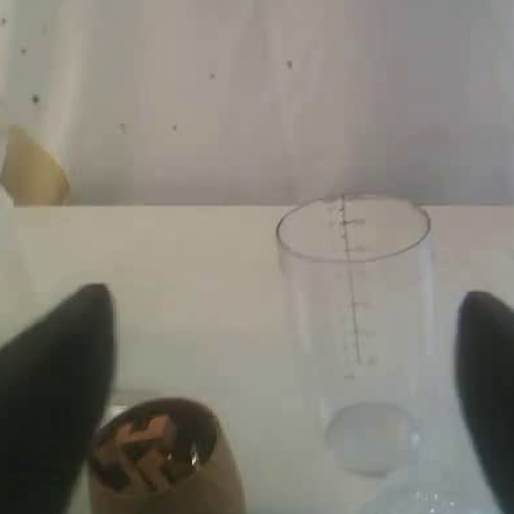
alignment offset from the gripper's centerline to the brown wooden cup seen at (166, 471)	5 cm left / 15 cm down
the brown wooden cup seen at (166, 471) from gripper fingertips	20 cm
